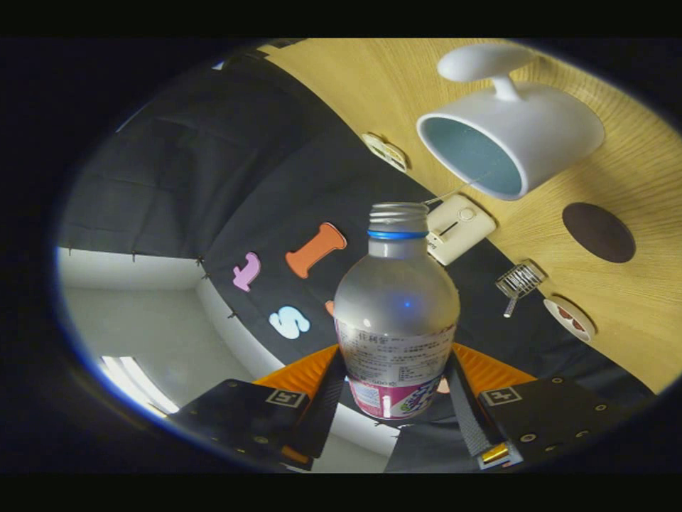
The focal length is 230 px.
### Please tell me the depth of the white cup at 516,135 as seen from the camera. No need to be exact.
0.07 m

### How far away does the switch at 459,227 sit from the point where this was shot? No need to be exact.
0.44 m

### camera to the small wall plate at 386,150 distance pls
No need to be exact.
0.53 m

